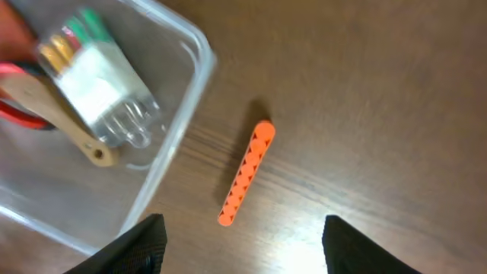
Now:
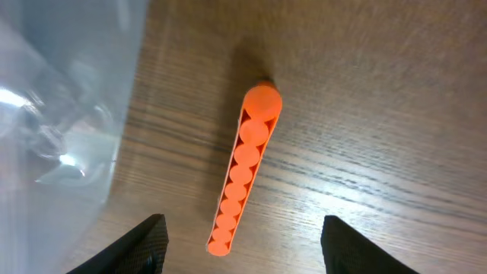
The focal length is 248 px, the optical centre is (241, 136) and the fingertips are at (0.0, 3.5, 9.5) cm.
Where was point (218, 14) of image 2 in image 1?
[245, 82]
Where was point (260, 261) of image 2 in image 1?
[248, 239]
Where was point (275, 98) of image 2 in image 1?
[271, 129]
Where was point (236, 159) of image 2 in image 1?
[246, 160]
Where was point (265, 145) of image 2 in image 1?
[262, 155]
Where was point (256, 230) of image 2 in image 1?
[249, 214]
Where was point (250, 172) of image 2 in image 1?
[253, 169]
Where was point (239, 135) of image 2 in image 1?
[250, 146]
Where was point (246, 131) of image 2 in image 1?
[254, 145]
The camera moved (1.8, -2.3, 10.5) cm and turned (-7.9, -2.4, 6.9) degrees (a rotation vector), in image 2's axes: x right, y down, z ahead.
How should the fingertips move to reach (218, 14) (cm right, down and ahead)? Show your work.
In image 1: (245, 82)
Lens distortion: small
With the camera's turn undone = (245, 82) rotated by (7.9, 2.4, -6.9) degrees = (247, 44)
Disparity in y = 44 - 14 = 30 px
Pixels from centre = 44 - 136 = -92 px
Depth = (focal length · move down - pixels from centre · move ahead) / disparity = (248 · (-2.3) - (-92) · 10.5) / 30 = (-570.4 - (-966)) / 30 = 395.6 / 30 = 13.2 cm
Right of the camera = (x - centre x) · depth / focal length = (218 - 241) · 13.2 / 248 = -1.2 cm
Down from the camera = (y - centre y) · depth / focal length = (14 - 136) · 13.2 / 248 = -6.5 cm
From the fingertips = (right, down, depth) - fingertips = (-1.2, -6.5, 13.2) - (0.0, 3.5, 9.5) = (-1.2, -10.0, 3.7) cm
Is that point where the fingertips would close? no
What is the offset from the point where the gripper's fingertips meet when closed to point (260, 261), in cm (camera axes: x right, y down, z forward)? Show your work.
In image 1: (248, 239)
Lens distortion: small
With the camera's turn undone = (248, 239) rotated by (7.9, 2.4, -6.9) degrees = (268, 199)
Disparity in y = 199 - 261 = -62 px
Pixels from centre = 199 - 136 = 63 px
Depth = (focal length · move down - pixels from centre · move ahead) / disparity = (248 · (-2.3) - 63 · 10.5) / (-62) = (-570.4 - 661.5) / (-62) = -1231.9 / (-62) = 19.9 cm
Right of the camera = (x - centre x) · depth / focal length = (260 - 241) · 19.9 / 248 = 1.5 cm
Down from the camera = (y - centre y) · depth / focal length = (261 - 136) · 19.9 / 248 = 10.0 cm
From the fingertips = (right, down, depth) - fingertips = (1.5, 10.0, 19.9) - (0.0, 3.5, 9.5) = (1.5, 6.5, 10.4) cm
Is that point where the fingertips would close? no
